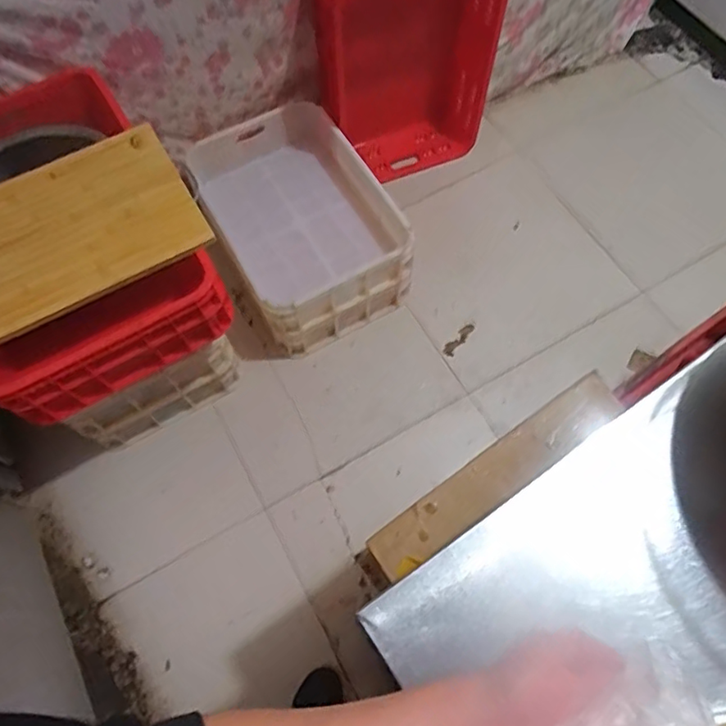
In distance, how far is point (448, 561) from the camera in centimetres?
57.3

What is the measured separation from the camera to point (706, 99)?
179.6 centimetres

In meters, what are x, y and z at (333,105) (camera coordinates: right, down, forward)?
(-0.081, -0.699, 1.543)

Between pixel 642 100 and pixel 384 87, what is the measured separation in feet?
2.926

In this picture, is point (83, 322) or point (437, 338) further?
point (437, 338)

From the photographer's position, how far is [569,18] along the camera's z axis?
1.739 meters

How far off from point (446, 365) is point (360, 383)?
0.233m

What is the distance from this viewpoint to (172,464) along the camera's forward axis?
139.6 cm

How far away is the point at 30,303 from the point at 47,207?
0.185 meters

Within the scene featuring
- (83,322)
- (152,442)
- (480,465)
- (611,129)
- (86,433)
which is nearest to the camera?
(480,465)

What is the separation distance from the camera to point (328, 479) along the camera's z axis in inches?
54.57

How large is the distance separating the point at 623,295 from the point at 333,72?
37.77 inches

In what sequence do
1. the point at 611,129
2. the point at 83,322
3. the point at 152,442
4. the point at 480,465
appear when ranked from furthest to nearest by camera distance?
the point at 611,129 → the point at 152,442 → the point at 83,322 → the point at 480,465

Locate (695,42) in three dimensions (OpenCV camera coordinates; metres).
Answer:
(1.165, -1.125, 1.995)

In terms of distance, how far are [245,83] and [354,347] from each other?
726 mm

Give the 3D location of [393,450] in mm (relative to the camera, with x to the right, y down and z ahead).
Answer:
(76, 215, 1404)

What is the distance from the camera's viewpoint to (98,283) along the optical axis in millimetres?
975

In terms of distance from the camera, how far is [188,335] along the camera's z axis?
1.058 meters

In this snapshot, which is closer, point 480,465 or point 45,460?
point 480,465

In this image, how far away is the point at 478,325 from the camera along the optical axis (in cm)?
156.3

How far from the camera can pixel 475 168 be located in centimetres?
172.4

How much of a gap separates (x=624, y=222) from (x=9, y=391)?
1577 millimetres

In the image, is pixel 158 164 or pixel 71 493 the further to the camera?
pixel 71 493
